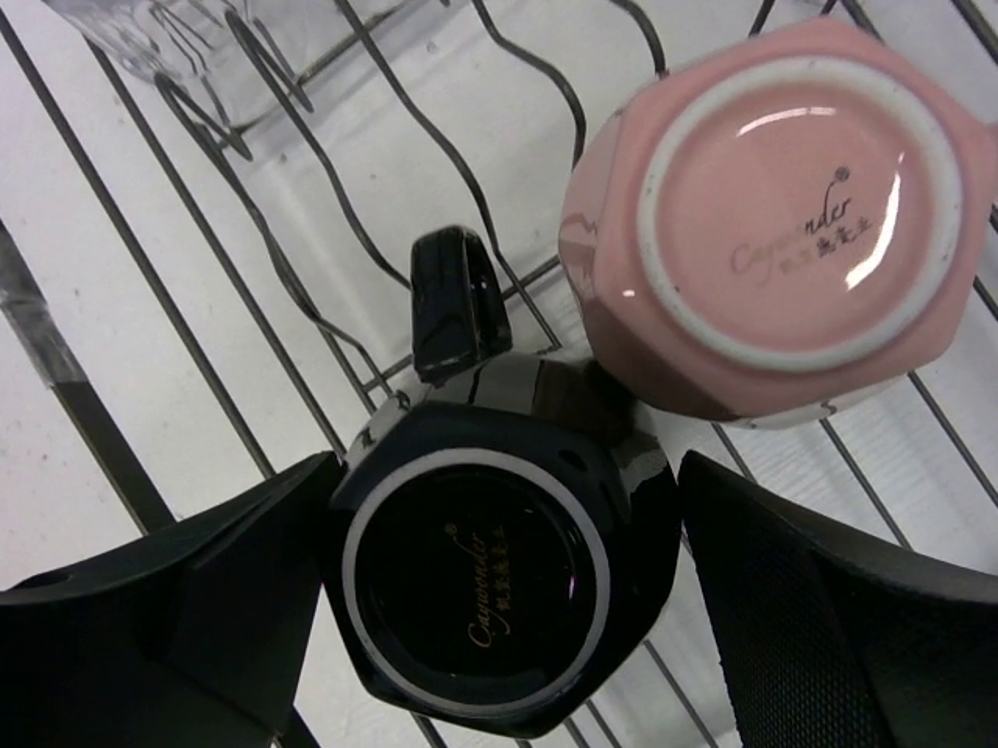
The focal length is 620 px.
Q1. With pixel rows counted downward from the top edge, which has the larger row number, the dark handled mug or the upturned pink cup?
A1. the dark handled mug

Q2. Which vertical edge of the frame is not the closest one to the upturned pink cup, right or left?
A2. left

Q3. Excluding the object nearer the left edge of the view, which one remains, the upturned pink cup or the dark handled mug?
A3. the upturned pink cup

